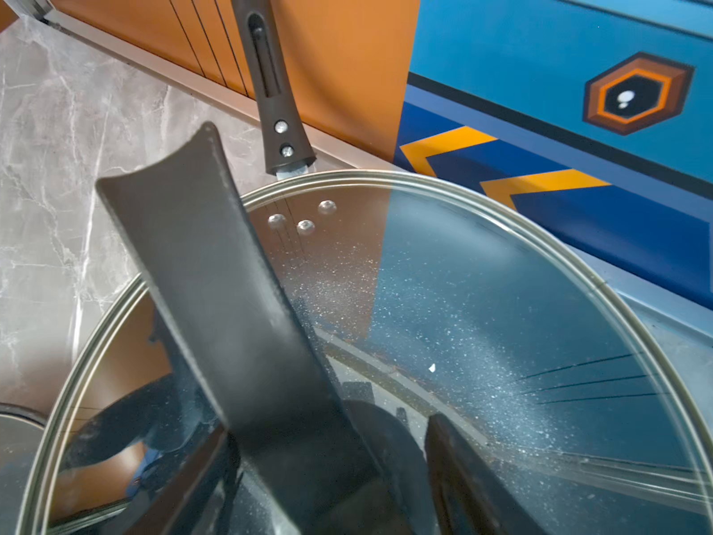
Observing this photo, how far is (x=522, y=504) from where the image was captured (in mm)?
176

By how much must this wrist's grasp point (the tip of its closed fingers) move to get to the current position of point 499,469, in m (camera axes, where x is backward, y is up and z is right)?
(-0.098, -0.067, 0.094)

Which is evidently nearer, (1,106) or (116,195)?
(116,195)

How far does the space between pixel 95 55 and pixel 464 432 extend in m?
0.567

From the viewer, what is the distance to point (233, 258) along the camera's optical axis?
8.4 cm

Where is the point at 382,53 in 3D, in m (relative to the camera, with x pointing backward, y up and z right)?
(-0.232, 0.155, 0.019)

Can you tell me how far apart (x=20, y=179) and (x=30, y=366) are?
202 millimetres

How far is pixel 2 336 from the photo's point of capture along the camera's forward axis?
244 millimetres

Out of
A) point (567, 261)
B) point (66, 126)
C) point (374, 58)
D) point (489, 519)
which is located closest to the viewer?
point (489, 519)

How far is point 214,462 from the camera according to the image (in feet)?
0.248

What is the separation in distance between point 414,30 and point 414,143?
9.4 cm

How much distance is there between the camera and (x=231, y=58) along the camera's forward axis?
32.4 centimetres

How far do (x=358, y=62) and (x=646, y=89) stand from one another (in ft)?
0.615

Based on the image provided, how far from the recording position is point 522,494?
0.180m

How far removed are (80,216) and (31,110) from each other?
0.180m

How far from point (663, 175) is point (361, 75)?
0.732 ft

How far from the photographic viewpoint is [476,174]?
28.1cm

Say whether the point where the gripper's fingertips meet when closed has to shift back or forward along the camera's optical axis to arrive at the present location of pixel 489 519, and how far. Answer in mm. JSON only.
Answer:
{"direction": "back", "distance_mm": 32}

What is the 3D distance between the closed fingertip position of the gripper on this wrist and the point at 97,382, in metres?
0.147

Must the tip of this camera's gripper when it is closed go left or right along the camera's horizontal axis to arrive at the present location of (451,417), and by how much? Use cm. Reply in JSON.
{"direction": "right", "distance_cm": 7.1}

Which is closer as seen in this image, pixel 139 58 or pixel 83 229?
pixel 83 229

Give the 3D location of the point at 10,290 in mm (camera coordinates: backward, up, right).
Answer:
(-259, -20, -328)

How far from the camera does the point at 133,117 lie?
326 mm

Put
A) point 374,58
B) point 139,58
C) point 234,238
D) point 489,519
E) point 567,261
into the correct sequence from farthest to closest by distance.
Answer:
point 139,58
point 374,58
point 567,261
point 234,238
point 489,519

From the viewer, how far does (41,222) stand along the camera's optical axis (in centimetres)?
28.2

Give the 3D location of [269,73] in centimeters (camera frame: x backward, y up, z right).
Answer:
(-21.0, 13.1, -6.3)

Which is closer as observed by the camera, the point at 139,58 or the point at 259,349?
the point at 259,349
